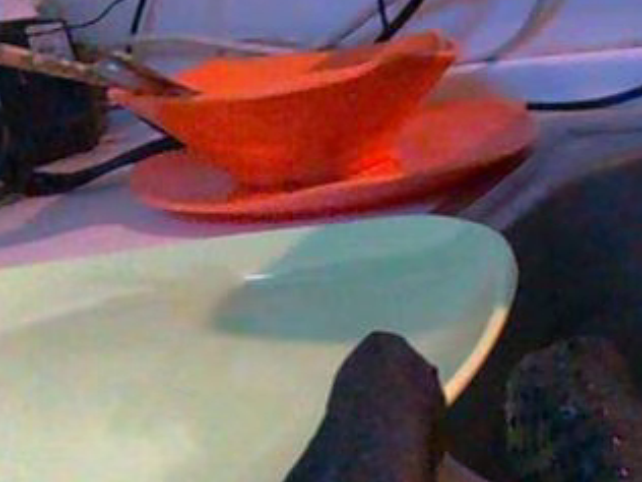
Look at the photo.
Weighing point x=496, y=275 against point x=263, y=316 for camera distance, the nearer is point x=496, y=275.
Point x=374, y=206 is at a depth of 396 millimeters.
The picture puts point x=460, y=267 at a depth of 233 millimeters.
